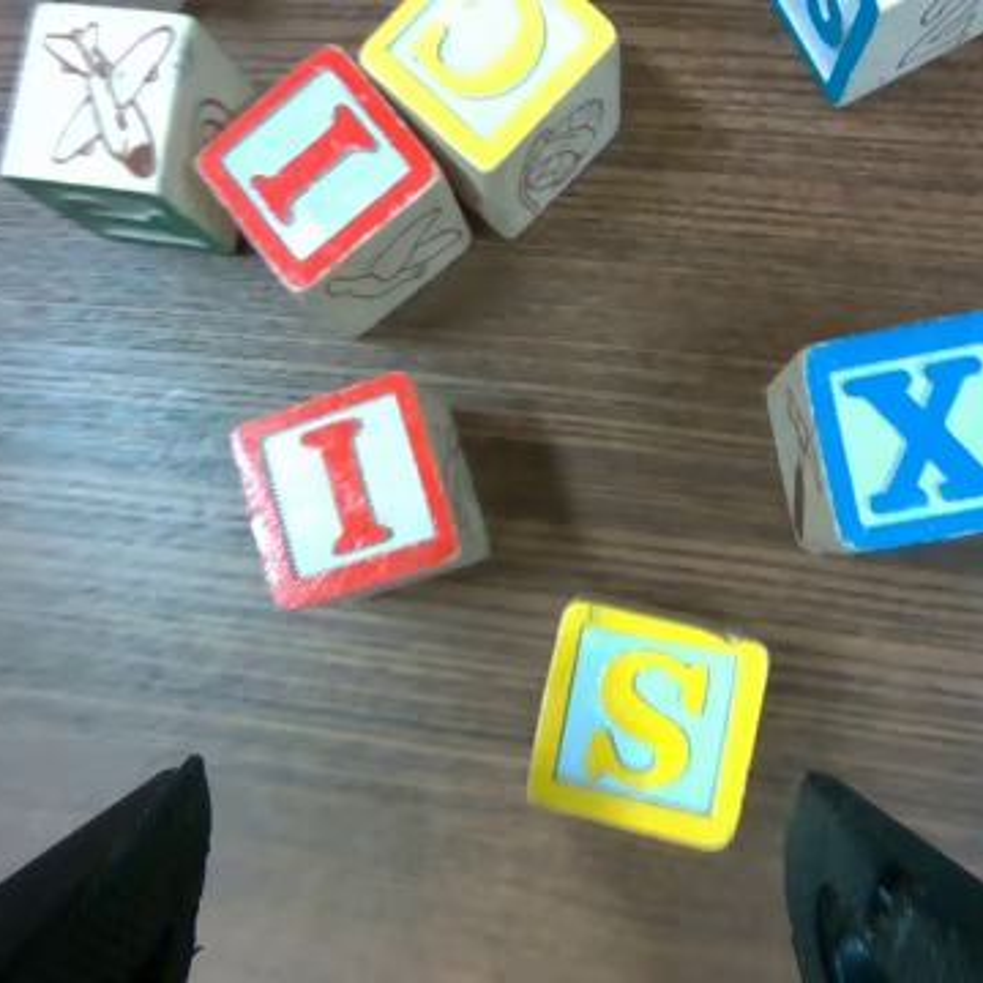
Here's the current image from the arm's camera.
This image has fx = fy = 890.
For a narrow frame that holds only half the photo, right or left, which half should go in so the cube at pixel (643, 754) is included?
A: left B: right
=> B: right
Measured horizontally, which side edge of the photo is a longer distance from the cube at pixel (643, 754): left or right?
A: left B: right
=> A: left
